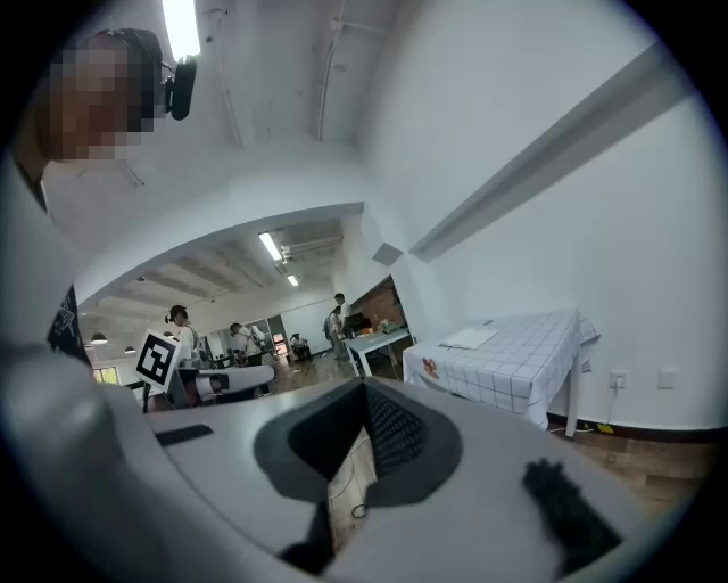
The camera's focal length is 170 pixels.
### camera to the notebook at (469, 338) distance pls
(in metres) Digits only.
0.80

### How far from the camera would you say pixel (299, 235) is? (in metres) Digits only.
3.62

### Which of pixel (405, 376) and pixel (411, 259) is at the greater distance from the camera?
pixel (411, 259)

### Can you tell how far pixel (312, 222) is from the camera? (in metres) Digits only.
3.33

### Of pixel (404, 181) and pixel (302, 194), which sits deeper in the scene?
pixel (302, 194)

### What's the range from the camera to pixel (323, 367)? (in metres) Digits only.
4.25

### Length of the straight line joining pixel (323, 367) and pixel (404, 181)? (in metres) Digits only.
4.41

